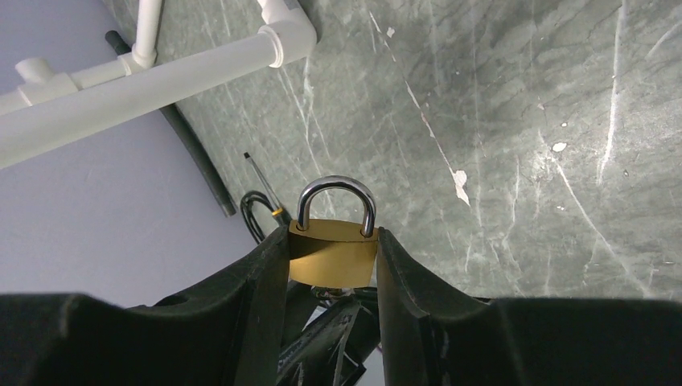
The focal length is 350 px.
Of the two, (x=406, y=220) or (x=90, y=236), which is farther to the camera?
(x=90, y=236)

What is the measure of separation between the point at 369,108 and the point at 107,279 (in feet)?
1.768

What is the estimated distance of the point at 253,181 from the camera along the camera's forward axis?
1.849 ft

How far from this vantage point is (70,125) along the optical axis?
198mm

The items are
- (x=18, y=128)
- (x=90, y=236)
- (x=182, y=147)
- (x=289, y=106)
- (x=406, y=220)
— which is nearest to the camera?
(x=18, y=128)

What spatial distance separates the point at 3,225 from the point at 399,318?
0.681 meters

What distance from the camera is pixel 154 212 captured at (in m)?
0.626

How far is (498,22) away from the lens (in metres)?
0.207

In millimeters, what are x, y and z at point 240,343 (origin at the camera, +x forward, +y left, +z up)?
(71, 22, -31)

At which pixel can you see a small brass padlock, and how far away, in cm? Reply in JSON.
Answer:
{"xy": [333, 256], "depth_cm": 14.6}

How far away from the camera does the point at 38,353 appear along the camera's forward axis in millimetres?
30

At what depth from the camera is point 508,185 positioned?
0.849 feet

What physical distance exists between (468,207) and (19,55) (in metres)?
0.725

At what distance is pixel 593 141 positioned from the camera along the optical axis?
0.672 feet

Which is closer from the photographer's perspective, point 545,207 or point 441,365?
point 441,365

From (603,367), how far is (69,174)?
718mm

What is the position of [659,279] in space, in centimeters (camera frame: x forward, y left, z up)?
(22.1, -19.9, -5.6)

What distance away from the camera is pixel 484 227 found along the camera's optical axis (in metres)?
0.295
